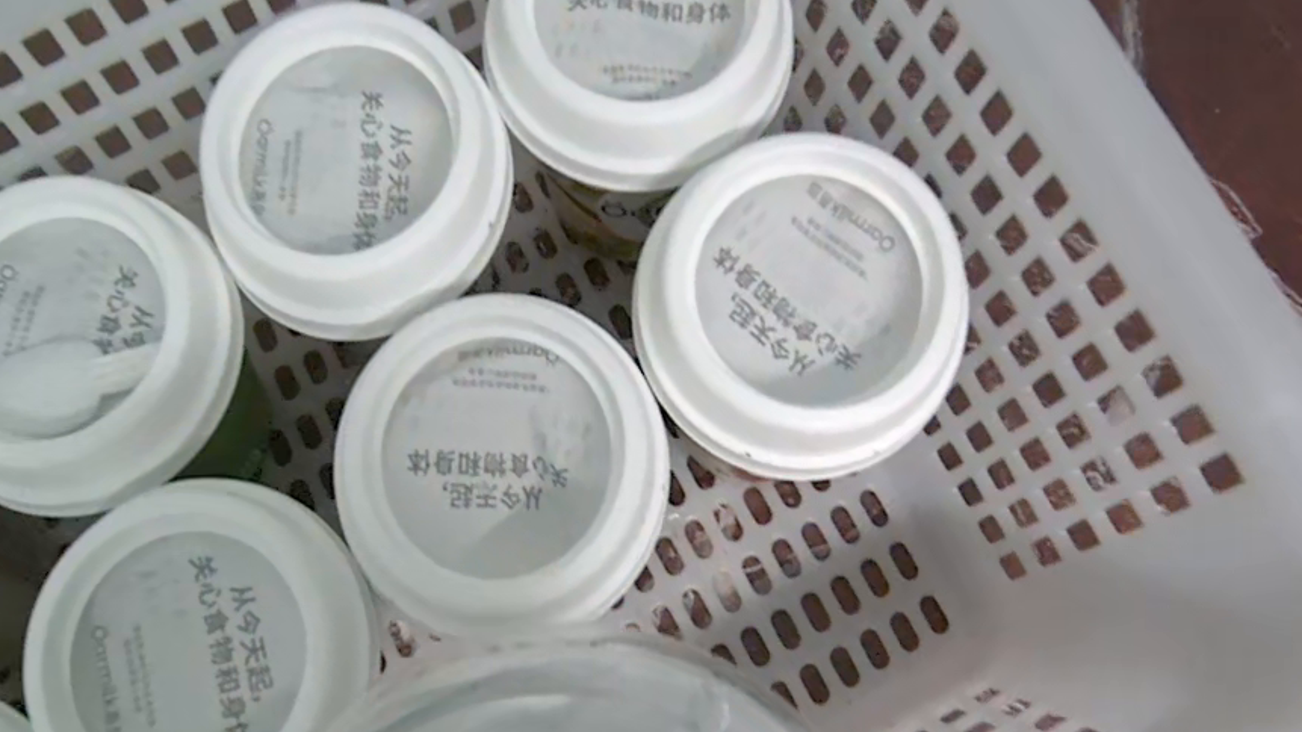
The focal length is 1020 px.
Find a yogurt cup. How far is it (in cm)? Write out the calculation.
Pixel: (499, 445)
Opposite edges: (336, 488), (667, 438)
Size in the image = √((667 − 336)² + (488 − 438)²) = 335 px
Real size ≈ 6.9 cm
Distance = focal length × real size / size in the image = 1020 × 6.9 / 335 = 21.0 cm
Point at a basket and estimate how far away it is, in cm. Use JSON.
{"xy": [1095, 622], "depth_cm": 24.1}
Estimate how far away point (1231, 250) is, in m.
0.193
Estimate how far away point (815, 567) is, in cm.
28.4
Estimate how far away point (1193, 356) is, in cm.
19.8
